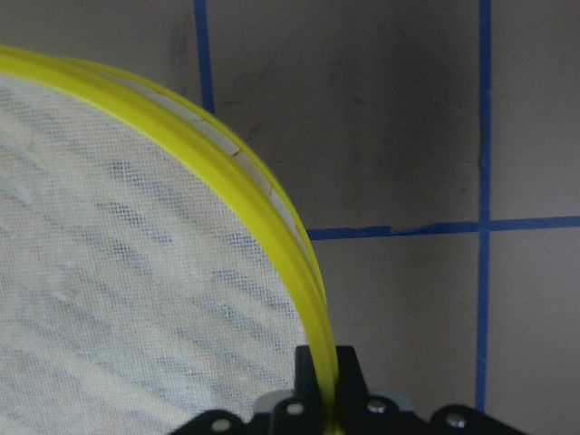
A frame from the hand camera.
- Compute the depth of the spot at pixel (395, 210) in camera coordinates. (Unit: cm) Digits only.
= 37.6
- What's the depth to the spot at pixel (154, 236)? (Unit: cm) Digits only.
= 15.2
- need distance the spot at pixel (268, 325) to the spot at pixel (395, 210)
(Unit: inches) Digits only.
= 9.7
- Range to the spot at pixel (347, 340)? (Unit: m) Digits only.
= 0.398
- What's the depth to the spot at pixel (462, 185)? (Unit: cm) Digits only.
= 37.1
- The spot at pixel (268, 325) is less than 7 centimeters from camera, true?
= no
